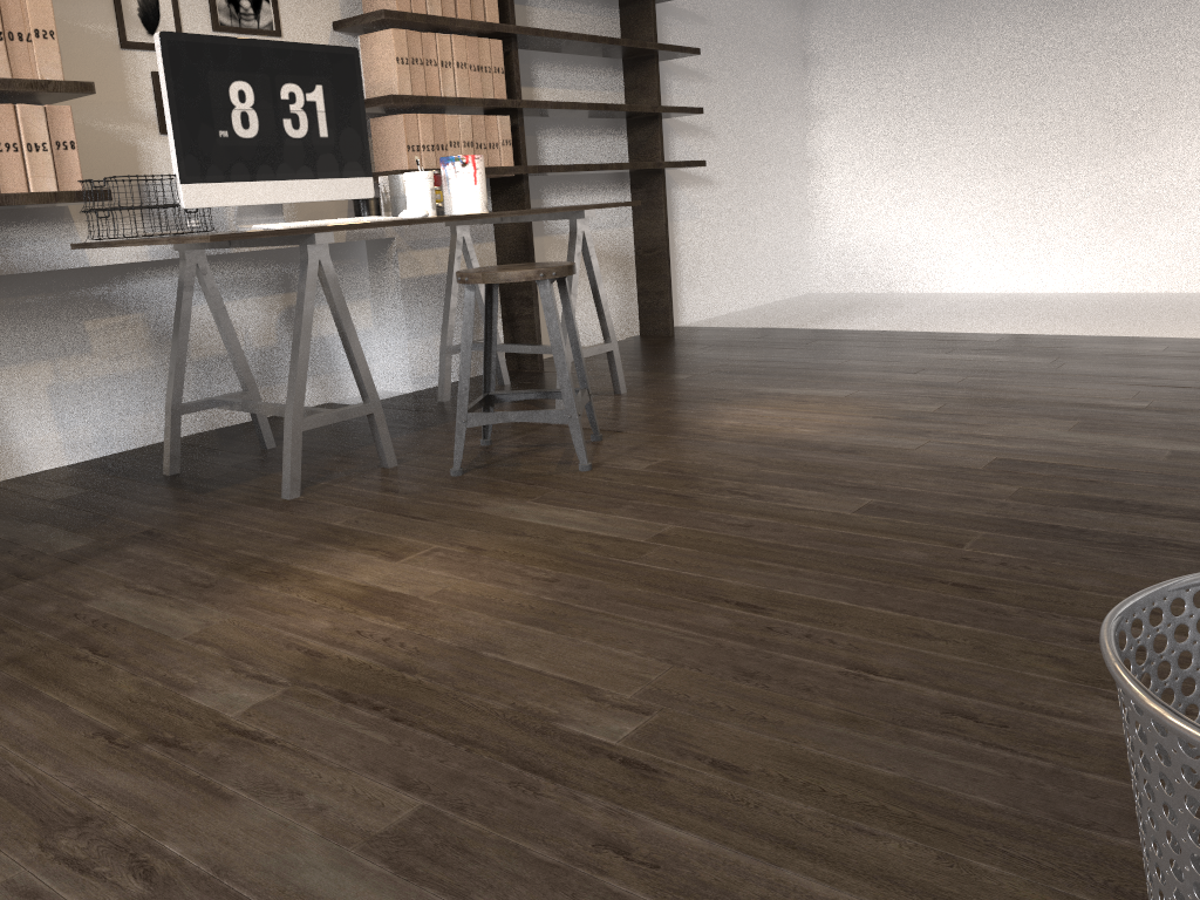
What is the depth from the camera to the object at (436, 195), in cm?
339.3
